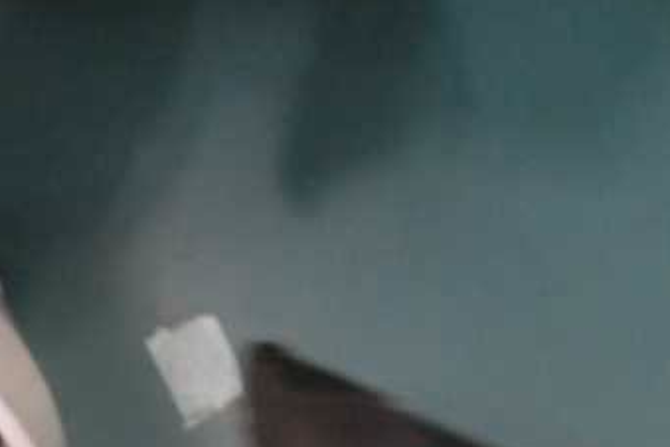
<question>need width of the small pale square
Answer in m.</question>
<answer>0.013 m</answer>
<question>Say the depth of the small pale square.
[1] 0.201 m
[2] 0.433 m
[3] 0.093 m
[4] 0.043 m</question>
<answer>[1] 0.201 m</answer>
